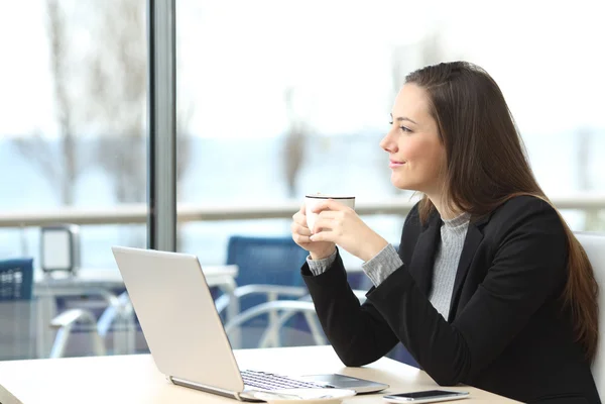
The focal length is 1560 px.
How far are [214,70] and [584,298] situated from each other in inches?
145

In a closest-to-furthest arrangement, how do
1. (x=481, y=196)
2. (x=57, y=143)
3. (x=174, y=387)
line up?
1. (x=174, y=387)
2. (x=481, y=196)
3. (x=57, y=143)

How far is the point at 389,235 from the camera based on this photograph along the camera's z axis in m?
6.83

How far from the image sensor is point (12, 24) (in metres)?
5.93

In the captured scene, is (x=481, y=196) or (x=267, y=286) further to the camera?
(x=267, y=286)

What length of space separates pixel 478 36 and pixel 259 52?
998mm

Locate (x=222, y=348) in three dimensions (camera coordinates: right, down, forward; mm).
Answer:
(-119, 218, 2320)

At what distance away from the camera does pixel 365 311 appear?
3.28 metres

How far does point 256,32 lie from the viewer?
6.47 meters

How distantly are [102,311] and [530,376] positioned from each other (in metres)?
3.70

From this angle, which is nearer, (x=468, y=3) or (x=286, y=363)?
(x=286, y=363)

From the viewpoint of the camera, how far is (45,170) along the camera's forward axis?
6.05 m

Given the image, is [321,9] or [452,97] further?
[321,9]

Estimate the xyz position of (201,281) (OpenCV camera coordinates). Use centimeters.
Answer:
(-15, 12, 229)

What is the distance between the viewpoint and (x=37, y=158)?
6.02 m

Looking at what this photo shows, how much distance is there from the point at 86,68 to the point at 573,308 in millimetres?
3470

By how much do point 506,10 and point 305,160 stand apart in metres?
1.11

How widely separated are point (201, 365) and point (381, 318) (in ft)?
2.93

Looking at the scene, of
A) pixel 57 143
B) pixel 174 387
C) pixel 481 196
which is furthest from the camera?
pixel 57 143

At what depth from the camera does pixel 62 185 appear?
6102 millimetres

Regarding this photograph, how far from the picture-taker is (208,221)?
21.4ft

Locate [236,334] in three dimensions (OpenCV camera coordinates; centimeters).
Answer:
(-28, 56, 666)

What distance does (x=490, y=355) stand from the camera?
2.78 metres
